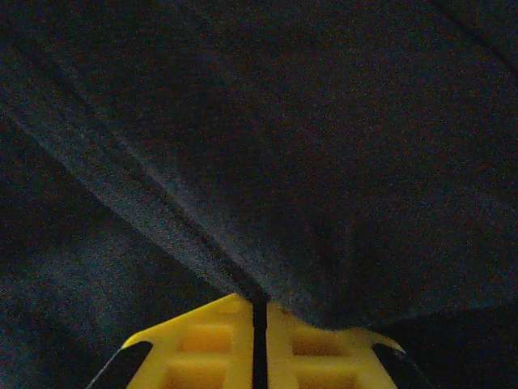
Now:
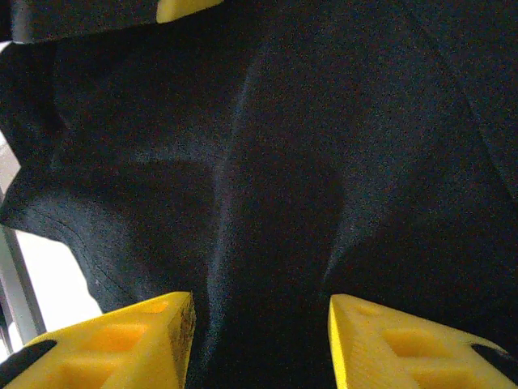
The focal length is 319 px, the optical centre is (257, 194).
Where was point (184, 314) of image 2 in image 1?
on the gripper
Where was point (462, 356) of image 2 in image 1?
on the gripper
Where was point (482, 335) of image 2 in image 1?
on the gripper
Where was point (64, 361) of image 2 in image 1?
on the gripper
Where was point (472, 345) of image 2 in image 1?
on the gripper
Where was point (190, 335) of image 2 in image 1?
on the gripper
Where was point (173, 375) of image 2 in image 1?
on the gripper
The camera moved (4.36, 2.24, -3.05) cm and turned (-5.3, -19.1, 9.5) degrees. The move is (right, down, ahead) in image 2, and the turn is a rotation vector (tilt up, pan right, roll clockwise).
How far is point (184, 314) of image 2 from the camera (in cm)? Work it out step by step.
Match in image 1: it moves with the camera, so can't triangulate
Depth by eye ~ 8.3 cm
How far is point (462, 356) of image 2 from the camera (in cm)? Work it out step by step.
Match in image 1: it moves with the camera, so can't triangulate
Depth by eye ~ 6.0 cm
